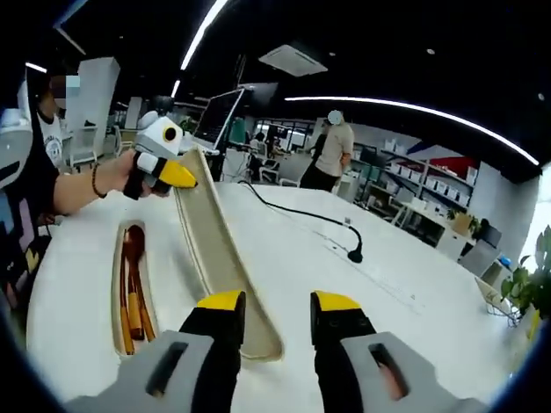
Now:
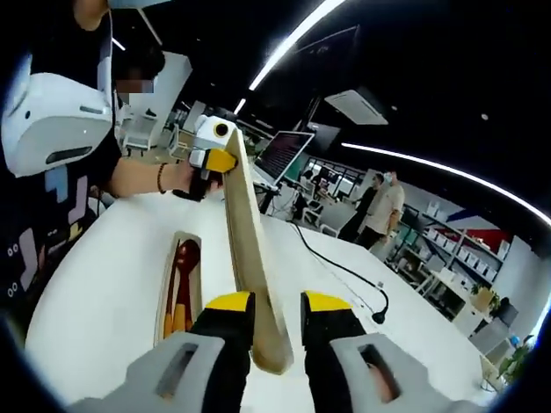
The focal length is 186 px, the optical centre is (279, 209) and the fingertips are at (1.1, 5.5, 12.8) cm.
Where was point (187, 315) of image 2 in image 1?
[140, 303]
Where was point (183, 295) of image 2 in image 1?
[134, 285]
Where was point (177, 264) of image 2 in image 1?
[126, 255]
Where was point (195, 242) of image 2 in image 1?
[139, 227]
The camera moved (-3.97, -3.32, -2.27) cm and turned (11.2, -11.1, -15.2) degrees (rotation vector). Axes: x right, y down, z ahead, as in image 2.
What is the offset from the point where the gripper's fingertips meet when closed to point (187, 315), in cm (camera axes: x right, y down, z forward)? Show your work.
Match in image 1: (140, 303)
Lens distortion: too large to triangulate
Depth: about 17.2 cm
Right of the camera: about -10.7 cm
Down from the camera: about 12.4 cm
Offset = (right, down, depth) - fingertips = (-10.7, 12.4, 17.2) - (1.1, 5.5, 12.8) = (-11.8, 6.9, 4.4) cm
Is that point where the fingertips would close? no
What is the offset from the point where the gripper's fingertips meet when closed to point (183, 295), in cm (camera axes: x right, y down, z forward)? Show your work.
Match in image 1: (134, 285)
Lens distortion: too large to triangulate
Depth: about 19.7 cm
Right of the camera: about -12.3 cm
Down from the camera: about 11.1 cm
Offset = (right, down, depth) - fingertips = (-12.3, 11.1, 19.7) - (1.1, 5.5, 12.8) = (-13.4, 5.6, 6.9) cm
Is that point where the fingertips would close? no
